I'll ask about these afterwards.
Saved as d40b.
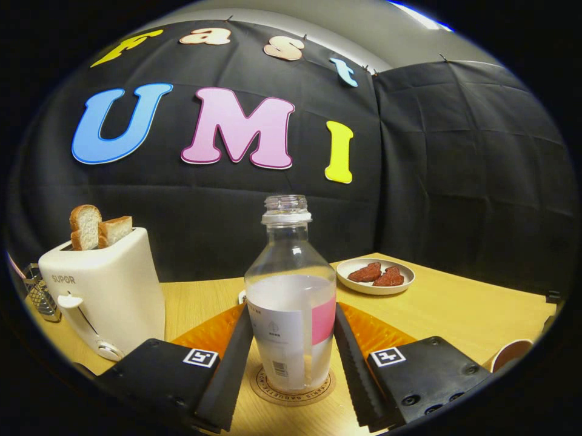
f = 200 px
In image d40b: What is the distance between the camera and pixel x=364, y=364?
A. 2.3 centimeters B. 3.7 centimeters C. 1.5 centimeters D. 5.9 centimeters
D. 5.9 centimeters

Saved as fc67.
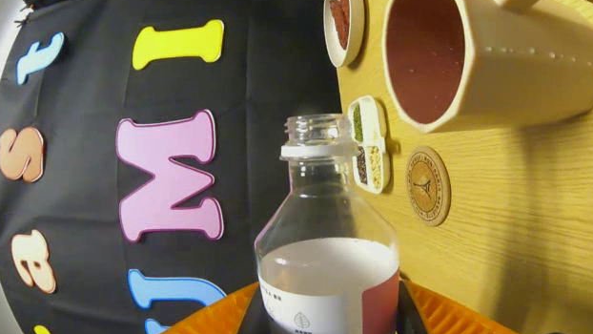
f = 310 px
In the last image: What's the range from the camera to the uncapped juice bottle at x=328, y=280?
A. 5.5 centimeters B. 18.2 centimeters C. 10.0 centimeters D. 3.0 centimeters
C. 10.0 centimeters

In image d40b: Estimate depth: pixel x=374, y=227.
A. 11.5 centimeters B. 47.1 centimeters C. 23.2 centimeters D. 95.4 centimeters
D. 95.4 centimeters

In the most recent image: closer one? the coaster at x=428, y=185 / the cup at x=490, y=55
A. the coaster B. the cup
B. the cup

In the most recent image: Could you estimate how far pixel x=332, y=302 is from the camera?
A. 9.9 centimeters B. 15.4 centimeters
A. 9.9 centimeters

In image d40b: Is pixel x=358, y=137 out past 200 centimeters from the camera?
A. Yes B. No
B. No

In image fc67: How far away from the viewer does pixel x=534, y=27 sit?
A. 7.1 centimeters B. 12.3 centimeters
A. 7.1 centimeters

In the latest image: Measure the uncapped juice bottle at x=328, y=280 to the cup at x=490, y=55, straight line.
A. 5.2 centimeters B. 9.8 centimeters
B. 9.8 centimeters

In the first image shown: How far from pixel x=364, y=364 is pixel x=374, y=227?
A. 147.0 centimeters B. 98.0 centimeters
B. 98.0 centimeters

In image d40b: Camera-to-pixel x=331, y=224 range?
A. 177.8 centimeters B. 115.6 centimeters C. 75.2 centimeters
C. 75.2 centimeters

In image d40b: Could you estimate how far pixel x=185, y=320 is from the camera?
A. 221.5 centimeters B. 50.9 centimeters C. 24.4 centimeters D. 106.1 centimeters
C. 24.4 centimeters

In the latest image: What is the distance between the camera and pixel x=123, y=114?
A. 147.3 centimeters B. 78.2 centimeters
B. 78.2 centimeters

